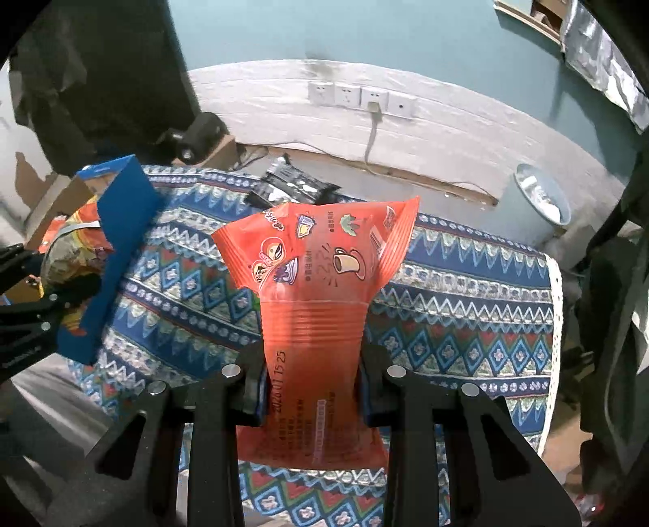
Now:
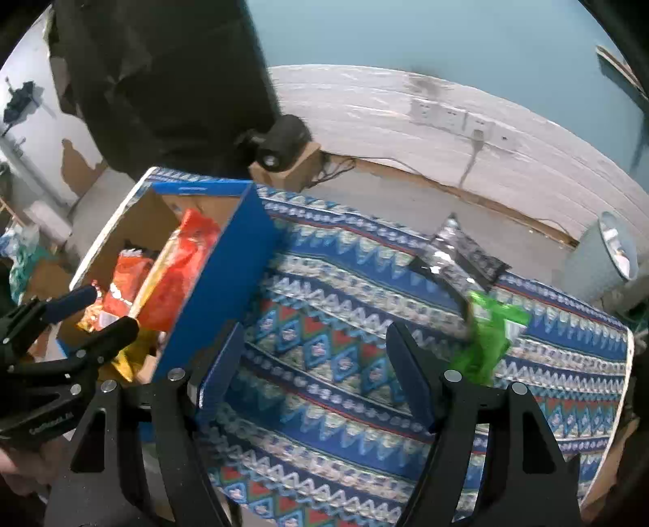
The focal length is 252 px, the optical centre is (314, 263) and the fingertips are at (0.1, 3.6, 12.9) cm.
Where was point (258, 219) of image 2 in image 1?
[139, 182]
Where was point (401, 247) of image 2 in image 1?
[244, 190]
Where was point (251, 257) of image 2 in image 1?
[133, 215]
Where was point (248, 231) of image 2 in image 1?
[128, 195]
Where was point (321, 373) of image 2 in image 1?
[172, 293]
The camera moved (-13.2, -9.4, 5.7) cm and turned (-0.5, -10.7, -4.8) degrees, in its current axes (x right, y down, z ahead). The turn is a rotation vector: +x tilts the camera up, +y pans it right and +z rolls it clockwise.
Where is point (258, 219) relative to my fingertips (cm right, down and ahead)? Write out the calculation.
Same point in image 1: (139, 182)
Lens distortion: too large to triangulate
Estimated depth: about 28.2 cm
Right of the camera: about -6.5 cm
Down from the camera: about -5.2 cm
Offset = (right, down, depth) - fingertips = (-6.5, -5.2, 28.2) - (0.1, 3.6, 12.9) = (-6.6, -8.8, 15.3) cm
If I closed now, would that point be between the fingertips? no
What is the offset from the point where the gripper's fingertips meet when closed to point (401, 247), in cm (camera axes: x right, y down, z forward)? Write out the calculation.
Same point in image 1: (244, 190)
Lens distortion: too large to triangulate
Estimated depth: about 29.1 cm
Right of the camera: about 10.4 cm
Down from the camera: about -1.9 cm
Offset = (right, down, depth) - fingertips = (10.4, -1.9, 29.1) - (0.1, 3.6, 12.9) = (10.3, -5.5, 16.2) cm
If I closed now, would that point be between the fingertips? no
